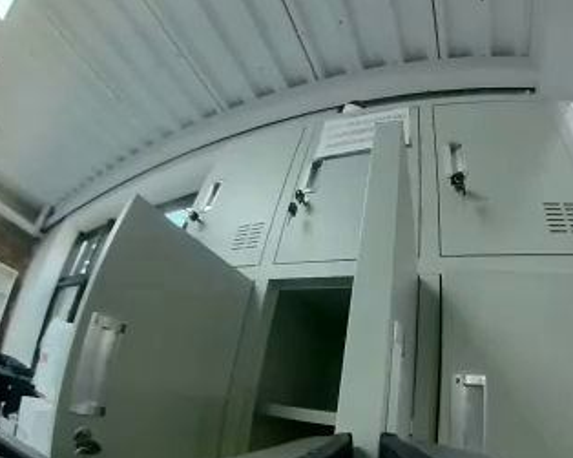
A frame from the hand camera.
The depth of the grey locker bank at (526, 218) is 330 millimeters.
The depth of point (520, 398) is 200 millimeters.
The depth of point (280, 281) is 489 millimeters.
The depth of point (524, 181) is 367 millimeters.
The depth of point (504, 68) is 1147 millimeters.
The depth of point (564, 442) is 142 millimeters.
